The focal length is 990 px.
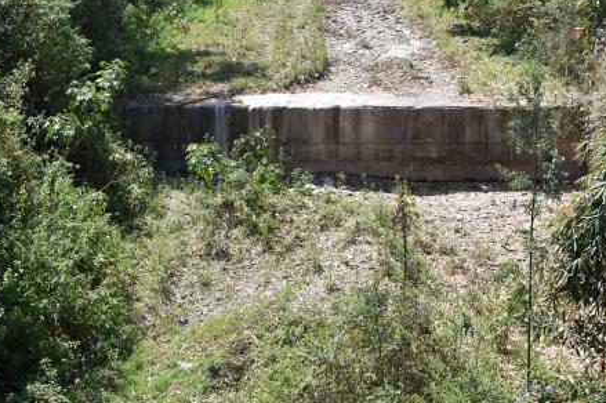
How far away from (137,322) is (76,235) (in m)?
1.08

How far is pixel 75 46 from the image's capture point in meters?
12.6

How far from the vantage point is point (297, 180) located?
39.5 feet

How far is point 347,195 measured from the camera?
12827mm

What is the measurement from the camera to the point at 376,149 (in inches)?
541

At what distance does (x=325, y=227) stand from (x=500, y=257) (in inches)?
78.4

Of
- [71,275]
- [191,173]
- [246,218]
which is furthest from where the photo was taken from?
[191,173]

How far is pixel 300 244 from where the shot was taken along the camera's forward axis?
11.0 m

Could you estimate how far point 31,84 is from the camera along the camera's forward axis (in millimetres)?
12636

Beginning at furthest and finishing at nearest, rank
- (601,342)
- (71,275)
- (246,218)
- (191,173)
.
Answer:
(191,173) > (246,218) > (71,275) > (601,342)

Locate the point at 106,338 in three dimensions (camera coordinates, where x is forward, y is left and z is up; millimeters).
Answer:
(9496, 1863, -1300)

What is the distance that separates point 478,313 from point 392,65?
762 centimetres

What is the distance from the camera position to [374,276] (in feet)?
30.5

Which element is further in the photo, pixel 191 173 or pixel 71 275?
pixel 191 173

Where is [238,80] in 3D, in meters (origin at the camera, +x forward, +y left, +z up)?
(14.71, 0.97, 1.80)

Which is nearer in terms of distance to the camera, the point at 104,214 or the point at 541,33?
the point at 104,214

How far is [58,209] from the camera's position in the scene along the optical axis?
1032 centimetres

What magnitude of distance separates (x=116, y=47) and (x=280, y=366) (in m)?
7.46

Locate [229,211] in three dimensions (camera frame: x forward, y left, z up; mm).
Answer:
(11562, 851, -117)

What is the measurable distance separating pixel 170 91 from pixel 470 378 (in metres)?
8.02

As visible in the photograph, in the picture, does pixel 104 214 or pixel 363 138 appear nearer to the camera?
pixel 104 214

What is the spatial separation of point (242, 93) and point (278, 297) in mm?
5290

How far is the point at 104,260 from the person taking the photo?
33.3 ft
